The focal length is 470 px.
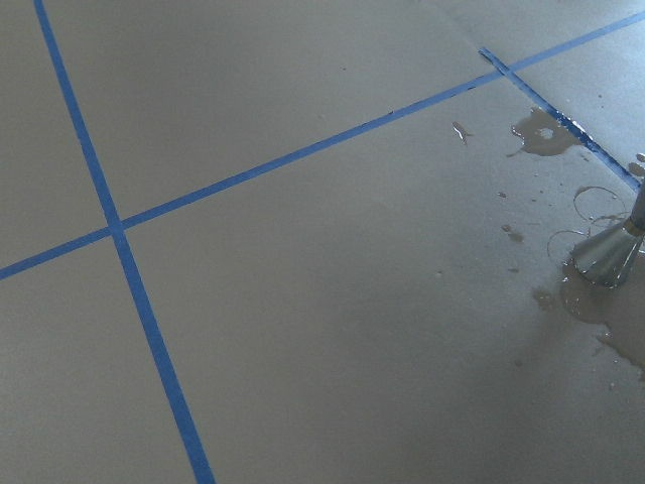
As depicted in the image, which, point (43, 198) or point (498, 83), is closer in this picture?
point (43, 198)

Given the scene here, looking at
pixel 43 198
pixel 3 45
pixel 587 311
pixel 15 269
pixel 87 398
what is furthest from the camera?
pixel 3 45

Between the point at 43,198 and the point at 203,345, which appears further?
the point at 43,198

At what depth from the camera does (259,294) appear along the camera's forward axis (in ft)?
1.14

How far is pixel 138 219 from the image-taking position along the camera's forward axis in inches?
15.17

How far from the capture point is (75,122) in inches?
17.48

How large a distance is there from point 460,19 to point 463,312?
1.161 ft

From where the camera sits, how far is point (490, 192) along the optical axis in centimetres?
39.5

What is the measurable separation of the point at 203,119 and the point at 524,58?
33.3cm

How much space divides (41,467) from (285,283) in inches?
7.60

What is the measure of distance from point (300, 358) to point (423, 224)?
0.15m

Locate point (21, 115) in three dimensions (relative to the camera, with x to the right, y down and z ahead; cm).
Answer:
(-29.1, -12.5, 45.0)

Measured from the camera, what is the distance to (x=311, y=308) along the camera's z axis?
0.34 metres

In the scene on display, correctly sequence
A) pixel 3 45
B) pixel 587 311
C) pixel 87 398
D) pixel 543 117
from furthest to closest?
pixel 3 45
pixel 543 117
pixel 587 311
pixel 87 398

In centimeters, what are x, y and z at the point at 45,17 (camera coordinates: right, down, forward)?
(-31.7, -26.0, 53.3)

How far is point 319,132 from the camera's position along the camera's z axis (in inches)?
17.09

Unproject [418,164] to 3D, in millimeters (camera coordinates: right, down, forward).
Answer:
(84, -70, 412)

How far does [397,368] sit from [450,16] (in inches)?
16.06

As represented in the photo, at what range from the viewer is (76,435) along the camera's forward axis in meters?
0.30

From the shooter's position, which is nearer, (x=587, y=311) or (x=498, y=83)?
(x=587, y=311)

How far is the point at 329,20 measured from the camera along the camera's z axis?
1.714 ft

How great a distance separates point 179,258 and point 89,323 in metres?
0.08

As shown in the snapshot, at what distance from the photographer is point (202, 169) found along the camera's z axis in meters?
0.41
